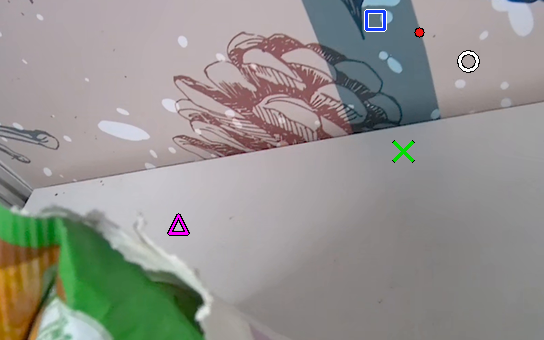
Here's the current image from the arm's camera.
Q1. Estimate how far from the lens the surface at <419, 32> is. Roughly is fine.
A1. 39 cm or so.

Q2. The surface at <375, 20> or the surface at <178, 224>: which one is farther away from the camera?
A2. The surface at <178, 224> is the farther one.

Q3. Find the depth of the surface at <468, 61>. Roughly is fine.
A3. Depth: 39 cm.

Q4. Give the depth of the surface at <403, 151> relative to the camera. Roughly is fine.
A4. Roughly 41 cm from the viewpoint.

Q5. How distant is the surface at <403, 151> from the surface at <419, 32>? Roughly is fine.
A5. It's about 9 cm.

